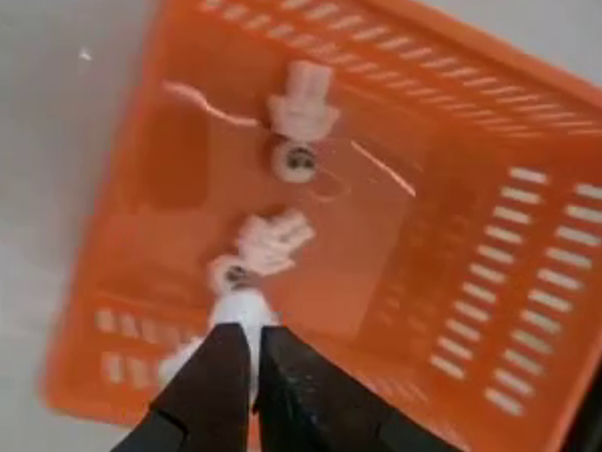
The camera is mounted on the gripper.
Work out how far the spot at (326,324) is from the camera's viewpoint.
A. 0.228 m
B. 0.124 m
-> A.
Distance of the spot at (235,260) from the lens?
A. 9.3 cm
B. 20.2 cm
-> B.
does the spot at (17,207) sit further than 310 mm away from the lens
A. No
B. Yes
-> A.
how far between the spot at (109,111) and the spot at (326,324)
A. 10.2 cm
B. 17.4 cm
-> A.
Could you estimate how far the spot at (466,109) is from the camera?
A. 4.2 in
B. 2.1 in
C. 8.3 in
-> C.
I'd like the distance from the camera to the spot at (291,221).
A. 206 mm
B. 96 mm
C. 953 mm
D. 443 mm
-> A.
